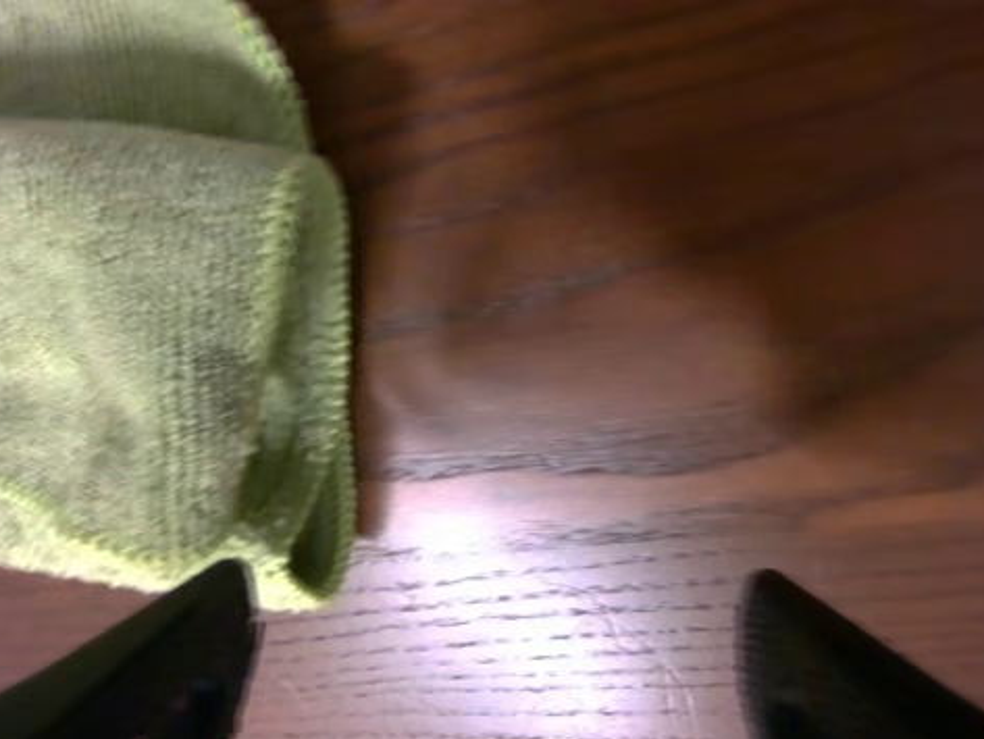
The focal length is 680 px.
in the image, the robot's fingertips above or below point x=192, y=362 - Below.
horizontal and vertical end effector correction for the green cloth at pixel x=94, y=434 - 67mm to the left, 15mm up.
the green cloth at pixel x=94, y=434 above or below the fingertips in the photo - Above.
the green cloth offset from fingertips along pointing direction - 26mm.
